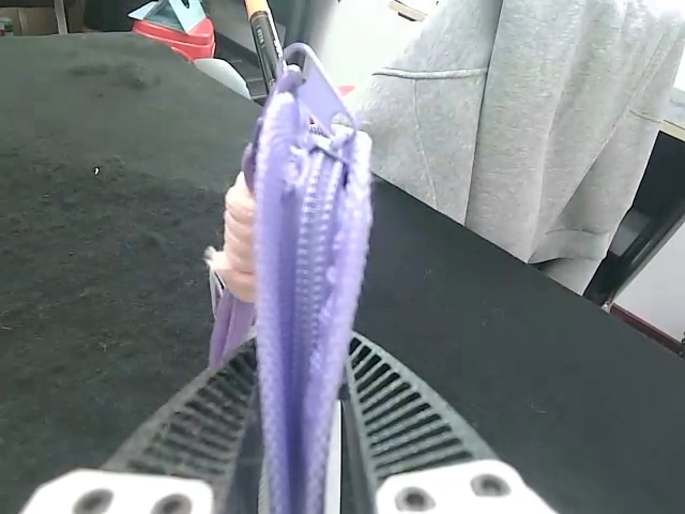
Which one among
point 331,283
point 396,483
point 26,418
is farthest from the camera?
point 26,418

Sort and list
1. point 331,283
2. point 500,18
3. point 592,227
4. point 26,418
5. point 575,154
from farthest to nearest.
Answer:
point 592,227 → point 575,154 → point 500,18 → point 26,418 → point 331,283

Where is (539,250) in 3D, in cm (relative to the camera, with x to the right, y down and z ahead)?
(28.9, -0.2, 68.7)

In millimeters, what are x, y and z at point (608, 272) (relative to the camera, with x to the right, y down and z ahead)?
(827, 64, 1476)

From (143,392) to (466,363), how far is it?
0.732ft

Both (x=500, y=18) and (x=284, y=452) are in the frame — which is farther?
(x=500, y=18)

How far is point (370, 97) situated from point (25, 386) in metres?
0.414

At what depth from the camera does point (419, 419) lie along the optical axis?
3.81 inches

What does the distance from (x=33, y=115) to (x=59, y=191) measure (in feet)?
0.425

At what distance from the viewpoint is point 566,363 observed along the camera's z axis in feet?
1.270

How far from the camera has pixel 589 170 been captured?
60.6cm

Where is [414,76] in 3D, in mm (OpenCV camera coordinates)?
(79, -176, 488)

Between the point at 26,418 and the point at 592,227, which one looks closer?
the point at 26,418

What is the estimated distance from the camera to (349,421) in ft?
0.328

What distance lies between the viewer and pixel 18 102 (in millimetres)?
478

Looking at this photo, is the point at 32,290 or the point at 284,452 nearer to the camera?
the point at 284,452

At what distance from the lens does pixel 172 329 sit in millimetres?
321

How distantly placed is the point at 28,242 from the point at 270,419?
32.8cm

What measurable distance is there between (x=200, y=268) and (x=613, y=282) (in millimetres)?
1443

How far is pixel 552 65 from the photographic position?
45.8cm

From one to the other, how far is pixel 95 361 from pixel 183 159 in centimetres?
24.0

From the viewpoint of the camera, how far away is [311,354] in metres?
0.101

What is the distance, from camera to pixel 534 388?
35.9 cm
